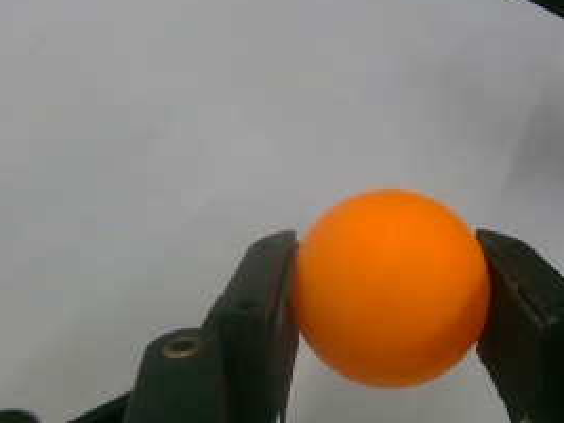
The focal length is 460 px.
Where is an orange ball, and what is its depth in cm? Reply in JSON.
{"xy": [392, 276], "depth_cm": 7.0}
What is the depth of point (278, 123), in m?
0.236
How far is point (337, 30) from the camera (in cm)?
29.4
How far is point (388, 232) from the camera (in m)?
0.073
